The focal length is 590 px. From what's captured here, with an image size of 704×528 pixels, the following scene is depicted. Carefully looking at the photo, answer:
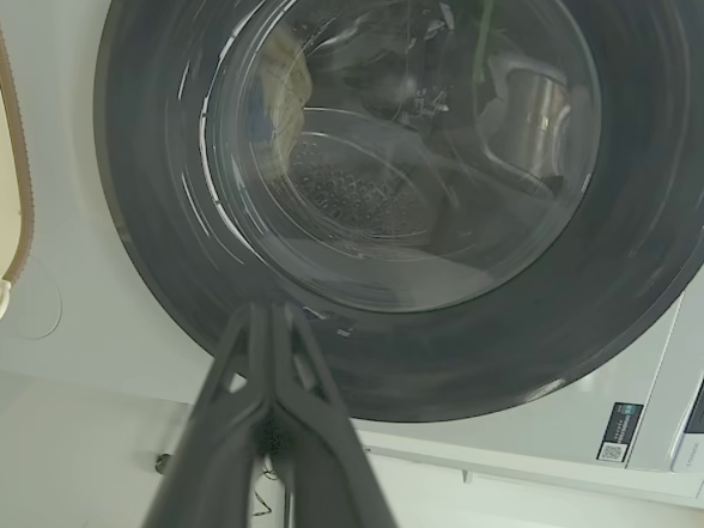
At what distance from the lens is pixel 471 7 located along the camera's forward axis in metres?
0.445

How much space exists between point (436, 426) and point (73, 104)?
0.433 metres

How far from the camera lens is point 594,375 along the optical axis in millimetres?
541

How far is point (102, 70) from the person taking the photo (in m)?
0.420

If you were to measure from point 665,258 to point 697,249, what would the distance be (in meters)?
0.024

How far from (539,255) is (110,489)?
0.934 meters

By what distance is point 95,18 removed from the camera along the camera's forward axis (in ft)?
1.432

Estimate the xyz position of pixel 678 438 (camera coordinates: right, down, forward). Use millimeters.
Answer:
(286, 154, 568)

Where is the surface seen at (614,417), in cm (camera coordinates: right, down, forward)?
(22.9, 13.5, 55.9)

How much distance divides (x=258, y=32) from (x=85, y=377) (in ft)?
1.244

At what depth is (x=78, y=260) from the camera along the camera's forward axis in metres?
0.522

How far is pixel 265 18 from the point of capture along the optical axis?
0.450 metres

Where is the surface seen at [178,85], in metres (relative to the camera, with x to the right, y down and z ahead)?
(-0.134, -0.139, 0.435)

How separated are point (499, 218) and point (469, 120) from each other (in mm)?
84

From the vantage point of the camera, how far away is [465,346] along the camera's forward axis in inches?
19.78

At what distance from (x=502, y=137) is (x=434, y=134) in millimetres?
53

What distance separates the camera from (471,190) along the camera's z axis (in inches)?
19.84

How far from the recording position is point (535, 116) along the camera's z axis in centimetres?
47.4

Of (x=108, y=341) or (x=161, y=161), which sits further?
(x=108, y=341)
